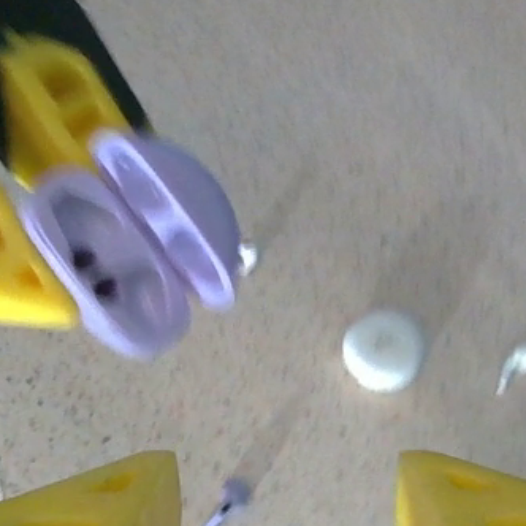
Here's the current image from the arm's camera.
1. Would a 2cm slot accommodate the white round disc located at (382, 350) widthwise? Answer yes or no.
no
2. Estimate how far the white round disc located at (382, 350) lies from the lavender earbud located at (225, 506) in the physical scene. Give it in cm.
Estimated: 12.5cm.
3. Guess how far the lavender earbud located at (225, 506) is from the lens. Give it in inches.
Somewhere near 13.4in.
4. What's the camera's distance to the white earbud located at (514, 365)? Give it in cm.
That's 37.9cm.
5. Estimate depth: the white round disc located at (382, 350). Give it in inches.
That's 14.4in.
